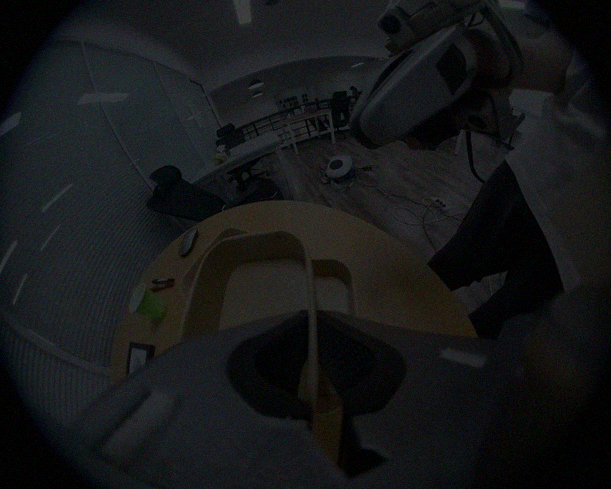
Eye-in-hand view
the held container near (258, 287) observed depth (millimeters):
150
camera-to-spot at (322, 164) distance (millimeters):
2253
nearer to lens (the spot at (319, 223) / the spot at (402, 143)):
spot at (319, 223)
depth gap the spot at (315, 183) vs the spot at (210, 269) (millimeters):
1749
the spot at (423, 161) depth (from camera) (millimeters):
1709
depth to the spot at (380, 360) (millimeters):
43
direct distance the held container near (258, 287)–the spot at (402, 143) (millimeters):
3518
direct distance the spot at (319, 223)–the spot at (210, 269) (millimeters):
217
